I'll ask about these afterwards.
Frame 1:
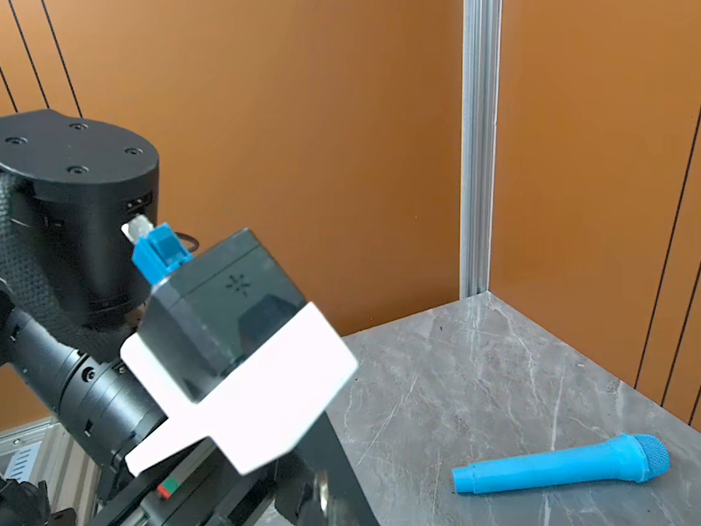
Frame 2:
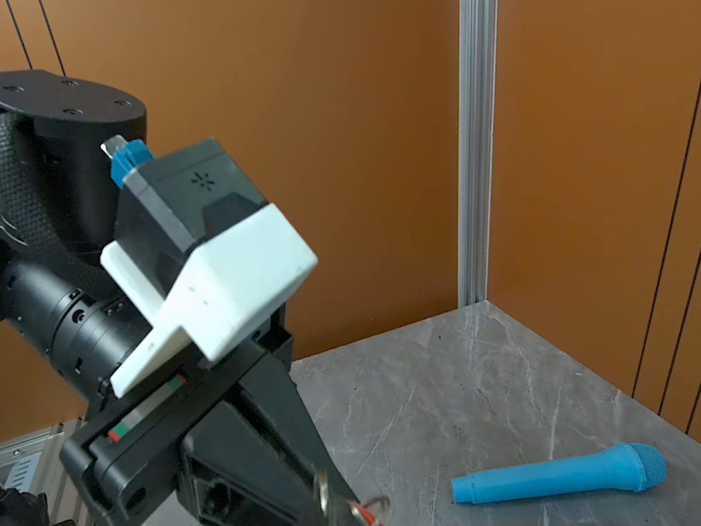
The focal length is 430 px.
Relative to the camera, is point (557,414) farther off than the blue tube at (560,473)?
yes
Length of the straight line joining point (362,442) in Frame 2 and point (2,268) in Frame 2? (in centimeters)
Somewhere around 49.9 cm.
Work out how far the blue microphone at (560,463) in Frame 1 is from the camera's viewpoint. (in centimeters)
About 48.9 cm from the camera.
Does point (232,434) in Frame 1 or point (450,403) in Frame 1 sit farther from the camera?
It would be point (450,403) in Frame 1.
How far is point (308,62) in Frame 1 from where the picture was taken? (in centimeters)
I'd say 65.5 cm.
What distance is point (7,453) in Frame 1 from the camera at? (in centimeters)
Somewhere near 61.6 cm.
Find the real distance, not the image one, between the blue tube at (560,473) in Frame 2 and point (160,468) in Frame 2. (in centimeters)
48.9 cm or so.
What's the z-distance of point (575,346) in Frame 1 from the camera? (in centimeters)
About 71.1 cm from the camera.
